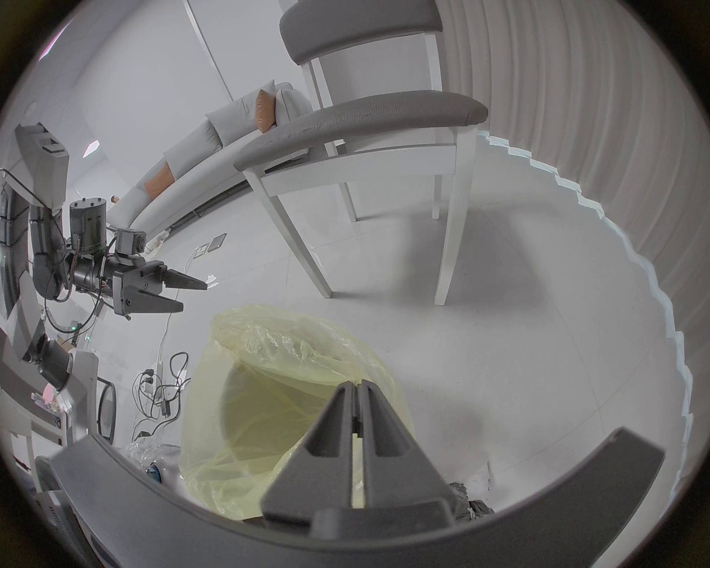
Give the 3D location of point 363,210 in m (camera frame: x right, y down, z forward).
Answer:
(0.039, -0.328, 0.818)

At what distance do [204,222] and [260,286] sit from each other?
1298 mm

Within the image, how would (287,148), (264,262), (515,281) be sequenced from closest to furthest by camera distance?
(287,148)
(515,281)
(264,262)

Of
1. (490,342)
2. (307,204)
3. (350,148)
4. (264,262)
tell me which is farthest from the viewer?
(350,148)

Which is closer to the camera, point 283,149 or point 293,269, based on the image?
point 283,149

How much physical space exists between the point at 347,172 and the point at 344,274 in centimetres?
39.8

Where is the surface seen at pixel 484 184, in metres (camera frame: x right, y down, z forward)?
(0.619, -0.478, 0.746)

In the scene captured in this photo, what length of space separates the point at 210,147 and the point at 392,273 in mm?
2161

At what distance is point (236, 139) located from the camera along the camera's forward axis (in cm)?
136.4

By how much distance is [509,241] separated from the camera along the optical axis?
537 mm

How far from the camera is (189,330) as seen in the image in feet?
2.24

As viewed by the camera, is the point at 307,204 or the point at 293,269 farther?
the point at 307,204

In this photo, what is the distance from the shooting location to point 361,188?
3.094ft

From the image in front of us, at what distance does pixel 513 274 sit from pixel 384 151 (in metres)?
0.52

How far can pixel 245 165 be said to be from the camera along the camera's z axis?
0.24 metres

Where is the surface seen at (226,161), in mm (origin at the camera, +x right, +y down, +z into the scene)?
(-1015, -965, 1175)

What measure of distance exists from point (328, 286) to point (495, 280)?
1.630ft

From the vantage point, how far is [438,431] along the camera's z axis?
0.32 meters

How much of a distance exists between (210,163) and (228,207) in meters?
0.41

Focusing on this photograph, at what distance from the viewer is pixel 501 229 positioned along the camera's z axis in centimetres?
57.4

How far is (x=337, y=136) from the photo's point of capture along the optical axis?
0.641ft

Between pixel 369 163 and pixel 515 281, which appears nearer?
pixel 369 163

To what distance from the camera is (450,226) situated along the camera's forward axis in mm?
289
